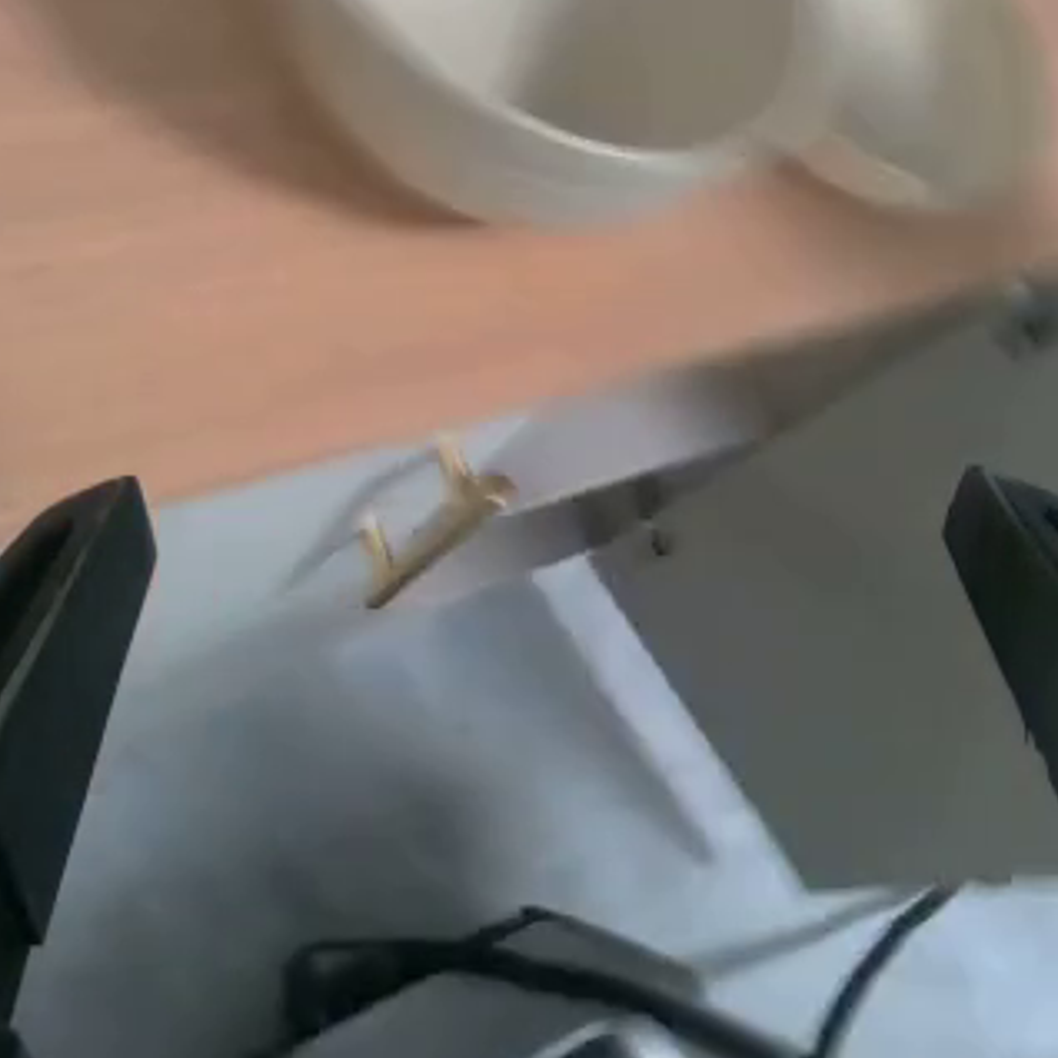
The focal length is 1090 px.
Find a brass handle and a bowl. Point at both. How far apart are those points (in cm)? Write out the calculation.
Brass handle: at (484, 494), depth ~ 37.7 cm
Bowl: at (557, 78), depth ~ 32.3 cm
Difference in the image plane ~ 12.3 cm
Depth difference = 37.7 - 32.3 = 5.4 cm
Distance = sqrt(difference in the image plane**2 + depth difference**2) = sqrt(12.3**2 + 5.4**2) = 13.4 cm
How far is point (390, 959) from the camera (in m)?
0.891
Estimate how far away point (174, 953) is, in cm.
91.5
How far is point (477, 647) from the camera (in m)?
1.099
